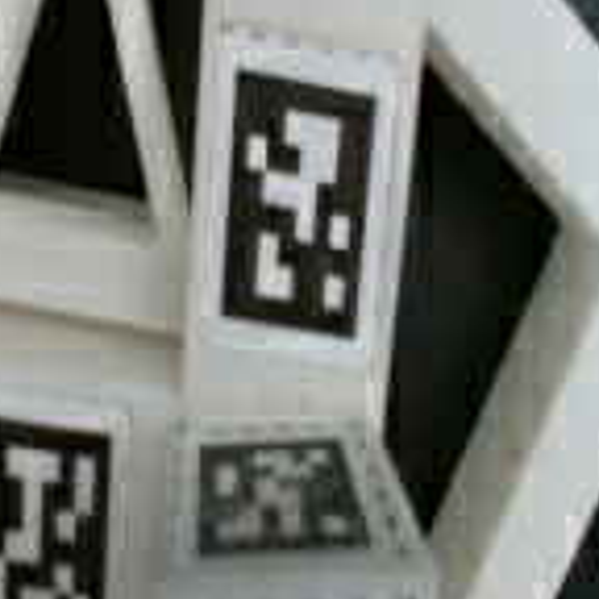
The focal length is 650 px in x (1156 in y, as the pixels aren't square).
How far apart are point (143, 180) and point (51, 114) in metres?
0.028

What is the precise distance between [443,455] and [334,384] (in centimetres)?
9.1

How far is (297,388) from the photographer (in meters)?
0.123

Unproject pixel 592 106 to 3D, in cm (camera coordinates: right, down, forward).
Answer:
(7.1, -2.6, 16.8)

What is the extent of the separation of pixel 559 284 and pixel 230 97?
4.46 inches

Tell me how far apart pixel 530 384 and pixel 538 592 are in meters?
0.031

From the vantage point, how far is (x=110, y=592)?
0.107 meters

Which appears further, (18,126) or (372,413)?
(18,126)

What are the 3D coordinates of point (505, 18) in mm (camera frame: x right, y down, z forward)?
(49, -38, 164)

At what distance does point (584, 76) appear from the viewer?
167 millimetres

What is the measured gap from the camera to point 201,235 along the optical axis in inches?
4.68

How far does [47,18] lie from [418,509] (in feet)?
0.448

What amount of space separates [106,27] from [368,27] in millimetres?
92

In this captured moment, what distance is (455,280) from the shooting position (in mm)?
200

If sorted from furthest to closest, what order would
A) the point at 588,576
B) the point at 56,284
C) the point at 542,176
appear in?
the point at 588,576, the point at 542,176, the point at 56,284

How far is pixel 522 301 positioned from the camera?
202mm

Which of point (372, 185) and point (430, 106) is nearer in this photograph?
point (372, 185)

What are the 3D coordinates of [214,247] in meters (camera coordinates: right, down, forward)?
(-0.016, -0.005, 0.119)

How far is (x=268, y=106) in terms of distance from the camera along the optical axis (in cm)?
11.8

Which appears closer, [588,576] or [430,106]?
[430,106]

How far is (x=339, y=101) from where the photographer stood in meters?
0.119

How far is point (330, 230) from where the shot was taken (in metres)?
0.121

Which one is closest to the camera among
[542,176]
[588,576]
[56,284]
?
[56,284]
